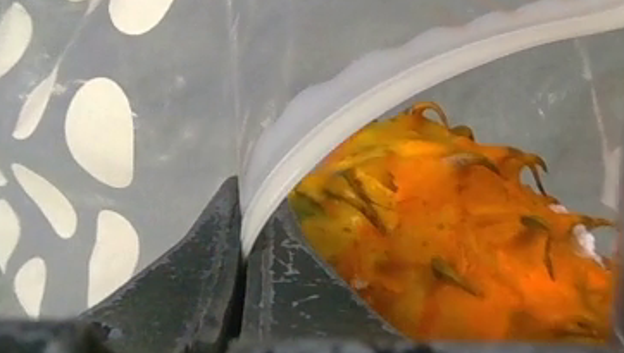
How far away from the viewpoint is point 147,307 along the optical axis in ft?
0.278

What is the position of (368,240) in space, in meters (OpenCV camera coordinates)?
(0.011, 0.012, 0.150)

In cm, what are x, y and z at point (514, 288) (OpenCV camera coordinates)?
(3.9, 2.1, 14.7)

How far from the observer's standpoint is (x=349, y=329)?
0.080 metres

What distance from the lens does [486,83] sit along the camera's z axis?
0.348 m

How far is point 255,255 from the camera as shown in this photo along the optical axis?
10.4 cm

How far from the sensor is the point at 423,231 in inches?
6.00

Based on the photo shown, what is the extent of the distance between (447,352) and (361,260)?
113mm

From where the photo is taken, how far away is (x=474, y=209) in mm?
156

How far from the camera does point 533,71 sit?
0.343 meters

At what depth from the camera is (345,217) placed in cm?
15.1

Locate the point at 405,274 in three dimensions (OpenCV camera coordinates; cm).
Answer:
(1.8, 1.9, 14.8)

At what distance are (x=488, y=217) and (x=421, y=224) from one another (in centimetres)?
1.4

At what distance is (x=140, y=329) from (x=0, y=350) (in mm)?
45

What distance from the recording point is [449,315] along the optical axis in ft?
0.473
